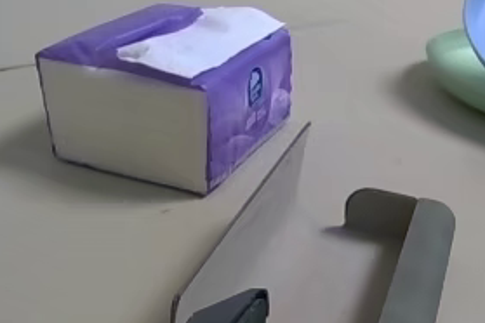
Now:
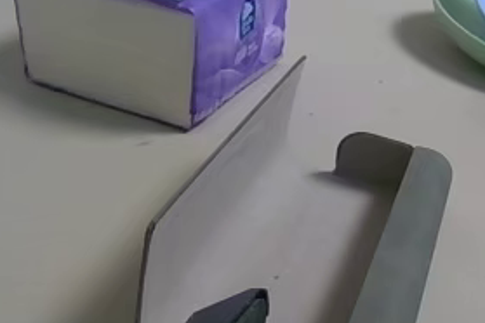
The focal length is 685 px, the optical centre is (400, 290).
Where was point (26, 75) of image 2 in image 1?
[54, 154]
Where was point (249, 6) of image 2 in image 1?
[256, 75]
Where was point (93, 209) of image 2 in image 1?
[120, 278]
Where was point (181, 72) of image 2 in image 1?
[196, 143]
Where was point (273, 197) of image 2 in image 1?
[287, 254]
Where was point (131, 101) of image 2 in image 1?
[150, 172]
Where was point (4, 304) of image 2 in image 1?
out of view
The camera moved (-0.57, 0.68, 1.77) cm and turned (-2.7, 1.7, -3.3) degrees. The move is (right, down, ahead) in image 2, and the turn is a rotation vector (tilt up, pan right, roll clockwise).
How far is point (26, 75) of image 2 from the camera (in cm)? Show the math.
In image 1: (54, 154)
Lens distortion: small
Without the rotation = (54, 154) rotated by (2.7, -1.7, 3.3) degrees = (34, 97)
Parallax in y = 97 - 75 = 22 px
Pixels from centre = 97 - 290 = -193 px
Depth = (focal length * move down - pixels from centre * move ahead) / parallax = (685 * 0.68 - (-193) * 1.77) / 22 = (465.8 - (-341.61)) / 22 = 807.41 / 22 = 36.7 cm
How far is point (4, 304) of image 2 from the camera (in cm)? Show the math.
In image 1: out of view, so can't triangulate
Estimated depth ≈ 23.9 cm
